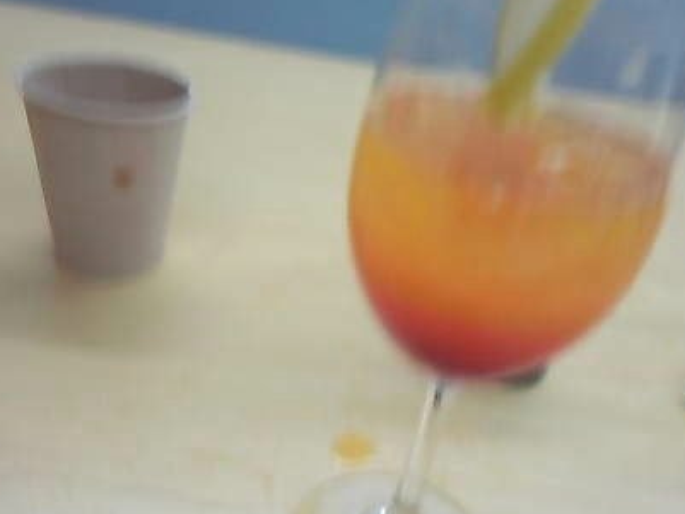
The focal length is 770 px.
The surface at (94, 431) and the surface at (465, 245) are 19.5 cm apart.
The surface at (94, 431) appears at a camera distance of 30.1 cm.
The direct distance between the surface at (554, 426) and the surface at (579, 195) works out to 20.8 cm.
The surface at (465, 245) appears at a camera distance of 16.6 cm.
